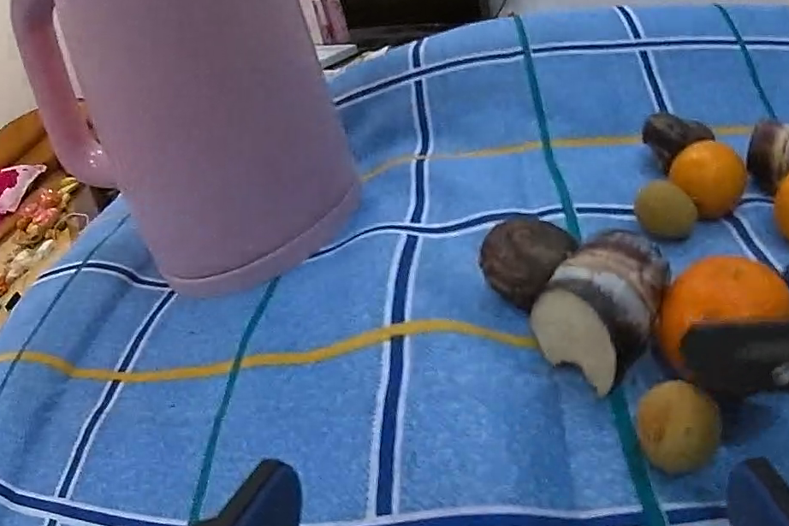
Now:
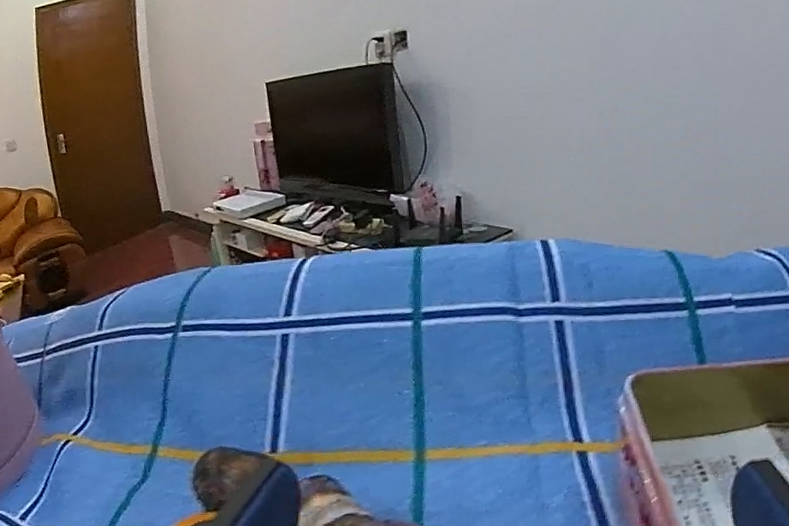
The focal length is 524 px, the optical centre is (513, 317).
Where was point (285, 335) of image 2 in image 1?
[642, 51]
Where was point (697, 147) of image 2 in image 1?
out of view
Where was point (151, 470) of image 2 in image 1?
[555, 157]
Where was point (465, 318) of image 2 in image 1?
[774, 46]
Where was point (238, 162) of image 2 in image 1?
hidden
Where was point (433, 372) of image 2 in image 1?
[766, 79]
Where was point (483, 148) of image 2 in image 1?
out of view
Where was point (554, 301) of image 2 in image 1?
out of view
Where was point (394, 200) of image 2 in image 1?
hidden
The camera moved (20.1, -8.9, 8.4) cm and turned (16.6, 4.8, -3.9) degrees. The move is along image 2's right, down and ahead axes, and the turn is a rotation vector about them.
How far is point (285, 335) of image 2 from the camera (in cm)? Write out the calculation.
In image 1: (642, 51)
Lens distortion: too large to triangulate
Depth ≈ 28.3 cm
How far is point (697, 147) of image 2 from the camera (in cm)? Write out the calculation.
In image 1: out of view, so can't triangulate
Depth ≈ 119.0 cm
